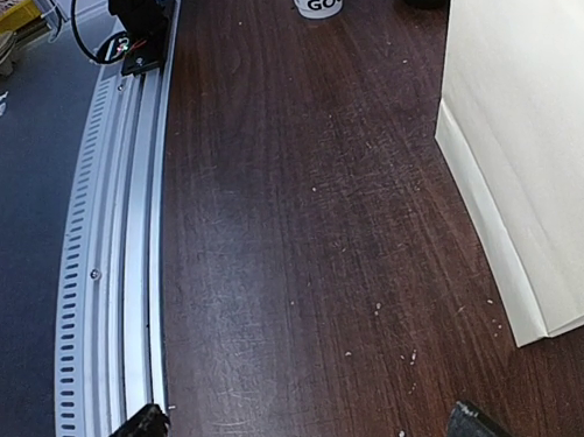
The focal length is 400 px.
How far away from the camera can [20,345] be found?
344 millimetres

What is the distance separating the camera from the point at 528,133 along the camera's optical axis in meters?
0.182

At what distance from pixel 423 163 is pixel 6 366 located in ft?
1.594

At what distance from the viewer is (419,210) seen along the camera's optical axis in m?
0.331

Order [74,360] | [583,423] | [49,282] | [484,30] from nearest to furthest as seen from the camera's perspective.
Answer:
[484,30] → [583,423] → [74,360] → [49,282]

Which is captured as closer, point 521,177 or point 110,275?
point 521,177

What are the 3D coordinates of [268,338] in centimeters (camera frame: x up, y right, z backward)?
(-9.6, -1.9, -30.6)

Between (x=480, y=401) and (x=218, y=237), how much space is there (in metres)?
0.263

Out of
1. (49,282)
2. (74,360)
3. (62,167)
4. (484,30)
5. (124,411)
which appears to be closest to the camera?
(484,30)

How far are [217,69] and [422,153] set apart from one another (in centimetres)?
27.8

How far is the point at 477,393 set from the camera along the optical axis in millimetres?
252

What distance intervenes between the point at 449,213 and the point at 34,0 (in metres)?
0.836

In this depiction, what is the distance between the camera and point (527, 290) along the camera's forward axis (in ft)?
0.752

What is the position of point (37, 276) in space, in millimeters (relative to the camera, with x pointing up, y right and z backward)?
(-66, -287, -380)

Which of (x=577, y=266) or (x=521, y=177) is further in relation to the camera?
(x=521, y=177)

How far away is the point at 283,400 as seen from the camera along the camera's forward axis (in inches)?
11.08

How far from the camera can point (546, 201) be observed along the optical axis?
0.598ft

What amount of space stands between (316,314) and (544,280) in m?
0.174

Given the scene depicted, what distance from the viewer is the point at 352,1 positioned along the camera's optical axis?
49.2 cm

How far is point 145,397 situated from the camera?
0.986 feet

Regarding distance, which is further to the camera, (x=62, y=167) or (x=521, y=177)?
(x=62, y=167)

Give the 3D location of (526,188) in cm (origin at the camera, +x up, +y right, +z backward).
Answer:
(1.8, 13.6, -20.2)

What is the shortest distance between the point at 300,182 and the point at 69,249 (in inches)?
10.31
